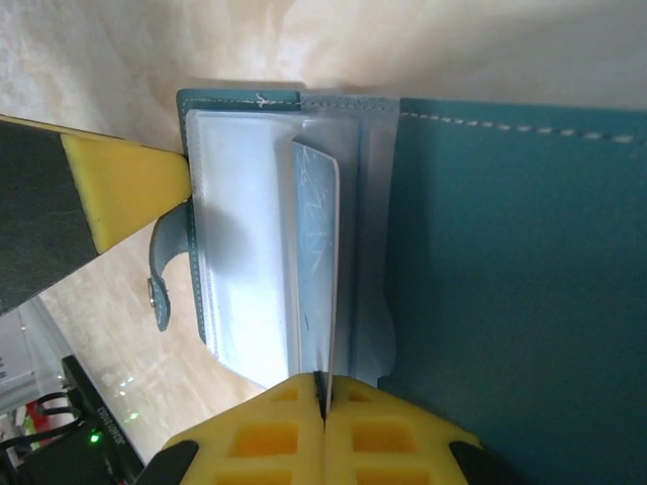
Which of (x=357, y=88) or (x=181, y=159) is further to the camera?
(x=181, y=159)

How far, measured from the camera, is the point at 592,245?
63mm

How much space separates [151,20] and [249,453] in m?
0.149

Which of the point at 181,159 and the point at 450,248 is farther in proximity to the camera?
the point at 181,159

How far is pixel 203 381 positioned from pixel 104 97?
0.147 metres

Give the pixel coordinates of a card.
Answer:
[315,252]

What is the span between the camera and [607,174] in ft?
0.201

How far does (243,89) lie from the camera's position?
120mm

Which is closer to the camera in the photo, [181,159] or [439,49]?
[439,49]

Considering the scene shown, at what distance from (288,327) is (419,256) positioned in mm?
58

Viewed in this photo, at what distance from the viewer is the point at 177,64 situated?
0.141 metres

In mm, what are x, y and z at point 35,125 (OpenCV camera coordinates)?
(-85, -36, 116)

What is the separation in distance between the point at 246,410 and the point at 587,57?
84 millimetres

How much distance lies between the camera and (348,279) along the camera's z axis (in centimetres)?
9.7

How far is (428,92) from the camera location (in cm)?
8.3

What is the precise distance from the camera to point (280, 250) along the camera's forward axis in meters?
0.121

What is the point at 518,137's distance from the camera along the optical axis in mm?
71

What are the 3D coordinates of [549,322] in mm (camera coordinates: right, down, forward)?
(39, 13, 68)
